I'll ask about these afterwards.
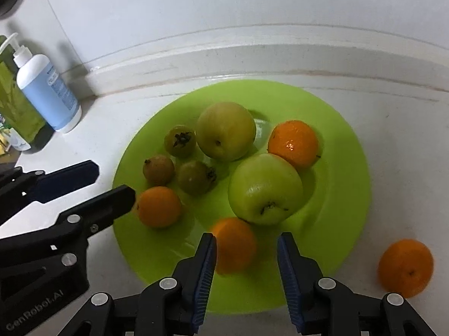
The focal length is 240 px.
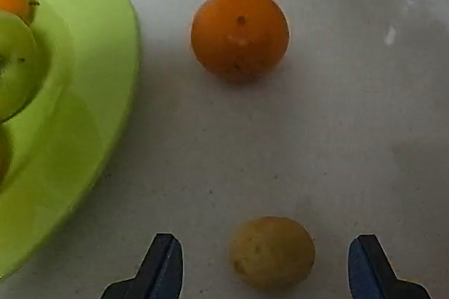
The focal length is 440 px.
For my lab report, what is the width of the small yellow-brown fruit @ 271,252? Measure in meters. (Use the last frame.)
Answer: I'd estimate 0.029 m.
